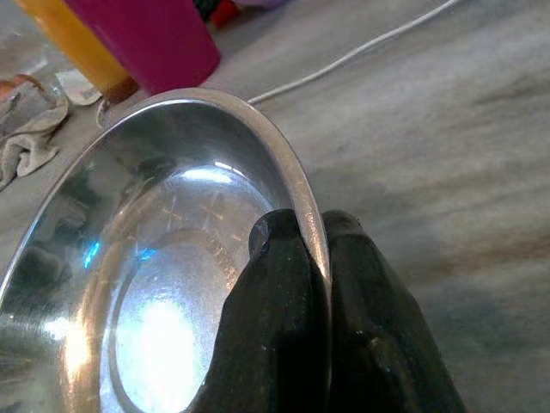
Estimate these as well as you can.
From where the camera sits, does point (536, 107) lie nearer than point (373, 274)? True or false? False.
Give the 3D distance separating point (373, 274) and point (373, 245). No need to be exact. 15 mm.
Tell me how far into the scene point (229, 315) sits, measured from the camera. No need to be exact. 62 mm.
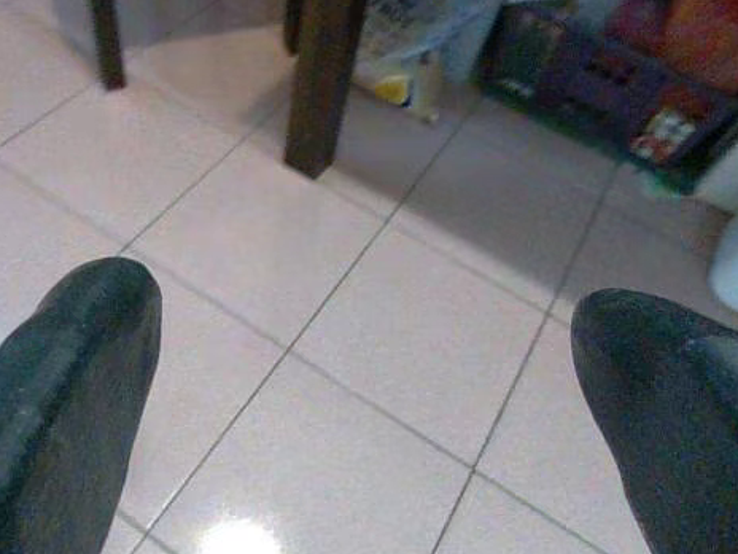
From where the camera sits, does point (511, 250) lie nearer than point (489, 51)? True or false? True.
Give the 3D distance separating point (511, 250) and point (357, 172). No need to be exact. 263 mm.
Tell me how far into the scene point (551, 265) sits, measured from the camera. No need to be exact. 986 mm.
